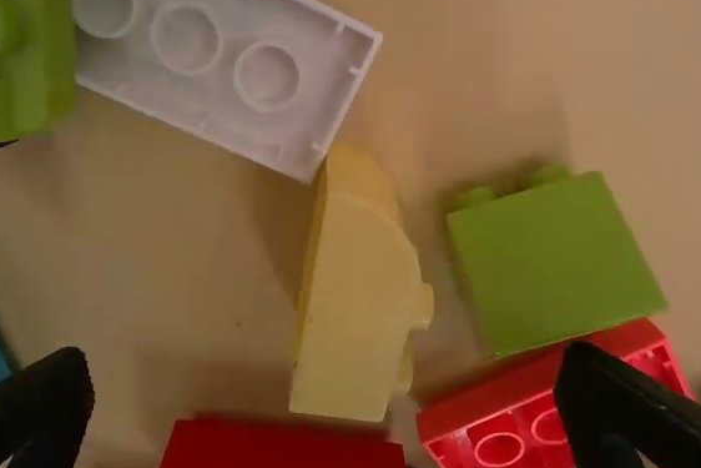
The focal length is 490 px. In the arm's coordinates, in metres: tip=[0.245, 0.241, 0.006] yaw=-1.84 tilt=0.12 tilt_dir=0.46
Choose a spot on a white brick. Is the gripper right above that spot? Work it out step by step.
White brick: at (207, 36)
Where the gripper would land: (326, 372)
Offset right in the image: about -0.022 m
Offset up in the image: about 0.062 m
Image right, in the arm's axes = (cos(yaw), sin(yaw)) = (cos(-1.84), sin(-1.84)) = (-0.266, -0.964)
Image up, in the arm's axes = (-sin(yaw), cos(yaw)) = (0.964, -0.266)
Move = offset right * image right + offset up * image up = -0.022 * (-0.266, -0.964) + 0.062 * (0.964, -0.266) = (0.066, 0.005) m
Target = tip + move = (0.245, 0.241) + (0.066, 0.005) = (0.311, 0.246) m
Distance to move = sqrt(0.066^2 + 0.005^2) = 0.066 m
Lined up (within 0.02 m)? 0.066 >= 0.02, so no
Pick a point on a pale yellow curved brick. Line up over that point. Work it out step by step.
Pale yellow curved brick: at (352, 297)
Where the gripper would land: (326, 372)
Offset right in the image: about 0.005 m
Offset up in the image: about 0.018 m
Image right, in the arm's axes = (cos(yaw), sin(yaw)) = (cos(-1.84), sin(-1.84)) = (-0.266, -0.964)
Image up, in the arm's axes = (-sin(yaw), cos(yaw)) = (0.964, -0.266)
Move = offset right * image right + offset up * image up = 0.005 * (-0.266, -0.964) + 0.018 * (0.964, -0.266) = (0.016, -0.010) m
Target = tip + move = (0.245, 0.241) + (0.016, -0.010) = (0.261, 0.231) m
Distance to move = sqrt(0.016^2 + (-0.010)^2) = 0.019 m
Lined up before the move (within 0.02 m)? 0.019 < 0.02, so yes
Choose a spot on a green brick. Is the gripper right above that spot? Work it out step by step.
Green brick: at (554, 258)
Where the gripper would land: (326, 372)
Offset right in the image: about 0.044 m
Offset up in the image: about 0.020 m
Image right, in the arm's axes = (cos(yaw), sin(yaw)) = (cos(-1.84), sin(-1.84)) = (-0.266, -0.964)
Image up, in the arm's axes = (-sin(yaw), cos(yaw)) = (0.964, -0.266)
Move = offset right * image right + offset up * image up = 0.044 * (-0.266, -0.964) + 0.020 * (0.964, -0.266) = (0.008, -0.048) m
Target = tip + move = (0.245, 0.241) + (0.008, -0.048) = (0.253, 0.193) m
Distance to move = sqrt(0.008^2 + (-0.048)^2) = 0.049 m
Lined up (within 0.02 m)? 0.049 >= 0.02, so no
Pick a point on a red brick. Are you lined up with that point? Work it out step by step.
Red brick: at (281, 456)
Where the gripper would land: (326, 372)
Offset right in the image: about -0.014 m
Offset up in the image: about -0.047 m
Image right, in the arm's axes = (cos(yaw), sin(yaw)) = (cos(-1.84), sin(-1.84)) = (-0.266, -0.964)
Image up, in the arm's axes = (-sin(yaw), cos(yaw)) = (0.964, -0.266)
Move = offset right * image right + offset up * image up = -0.014 * (-0.266, -0.964) + (-0.047) * (0.964, -0.266) = (-0.042, 0.026) m
Target = tip + move = (0.245, 0.241) + (-0.042, 0.026) = (0.203, 0.267) m
Distance to move = sqrt((-0.042)^2 + 0.026^2) = 0.049 m
Lined up (within 0.02 m)? 0.049 >= 0.02, so no
